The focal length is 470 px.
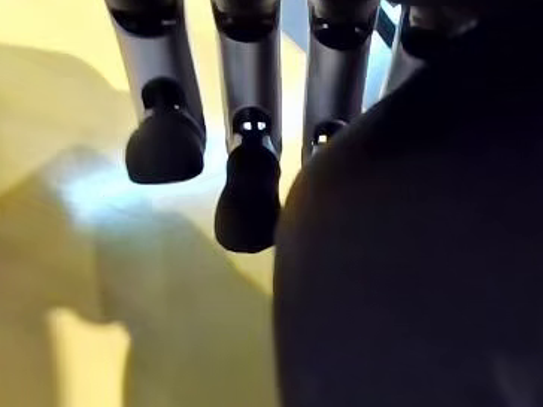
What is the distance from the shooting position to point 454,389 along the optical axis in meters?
0.054

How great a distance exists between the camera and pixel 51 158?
13.5 centimetres

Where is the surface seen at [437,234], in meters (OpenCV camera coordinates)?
(0.023, 0.004, 0.061)

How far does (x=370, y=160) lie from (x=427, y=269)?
2.0 cm

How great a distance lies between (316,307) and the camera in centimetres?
7.5

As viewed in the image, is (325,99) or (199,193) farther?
(199,193)

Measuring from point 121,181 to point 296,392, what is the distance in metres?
0.111

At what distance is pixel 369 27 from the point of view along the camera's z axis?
9.5 cm

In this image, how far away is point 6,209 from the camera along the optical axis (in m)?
0.111

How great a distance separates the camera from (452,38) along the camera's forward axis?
0.221 ft

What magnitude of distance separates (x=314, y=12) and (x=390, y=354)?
6.7 centimetres

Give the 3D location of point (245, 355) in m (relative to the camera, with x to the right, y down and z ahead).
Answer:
(-0.009, 0.053, 0.159)

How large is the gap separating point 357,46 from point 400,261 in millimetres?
49

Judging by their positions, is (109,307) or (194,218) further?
(194,218)

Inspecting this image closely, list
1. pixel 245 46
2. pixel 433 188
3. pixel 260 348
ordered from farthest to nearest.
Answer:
pixel 260 348, pixel 245 46, pixel 433 188

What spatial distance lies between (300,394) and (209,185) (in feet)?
0.476

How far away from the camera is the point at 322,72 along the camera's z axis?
0.108m

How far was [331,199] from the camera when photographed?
0.077 metres

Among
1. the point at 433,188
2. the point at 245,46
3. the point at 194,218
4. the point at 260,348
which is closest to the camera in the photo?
the point at 433,188

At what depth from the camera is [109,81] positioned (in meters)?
0.186

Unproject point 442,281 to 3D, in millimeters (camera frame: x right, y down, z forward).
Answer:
(23, 10, 59)

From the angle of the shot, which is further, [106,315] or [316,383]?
[106,315]
